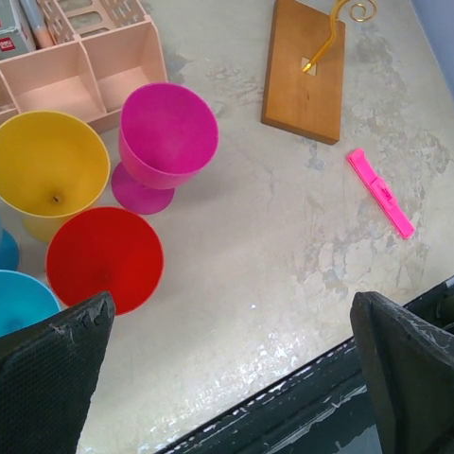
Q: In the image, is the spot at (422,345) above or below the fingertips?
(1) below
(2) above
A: (1) below
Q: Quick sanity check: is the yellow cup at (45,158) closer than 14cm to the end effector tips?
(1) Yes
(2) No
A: (2) No
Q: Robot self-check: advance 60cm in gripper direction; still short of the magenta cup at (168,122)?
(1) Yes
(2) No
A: (2) No
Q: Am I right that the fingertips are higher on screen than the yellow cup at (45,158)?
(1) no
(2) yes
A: (1) no
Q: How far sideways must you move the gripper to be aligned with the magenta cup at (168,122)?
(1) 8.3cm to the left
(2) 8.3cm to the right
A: (1) 8.3cm to the left
